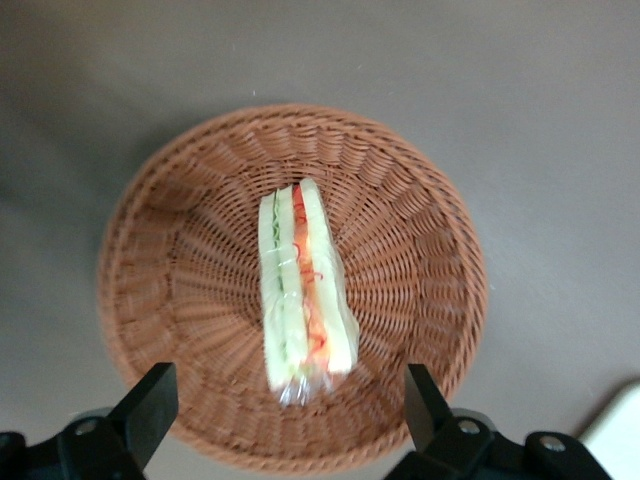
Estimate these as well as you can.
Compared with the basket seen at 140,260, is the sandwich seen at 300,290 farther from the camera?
no
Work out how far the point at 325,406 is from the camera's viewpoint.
13.7in
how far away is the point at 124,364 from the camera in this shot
11.7in
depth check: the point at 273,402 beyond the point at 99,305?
yes
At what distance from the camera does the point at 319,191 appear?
12.4in
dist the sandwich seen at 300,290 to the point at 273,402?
6.2in
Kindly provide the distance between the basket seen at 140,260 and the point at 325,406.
7.9in
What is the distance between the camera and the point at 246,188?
12.4in
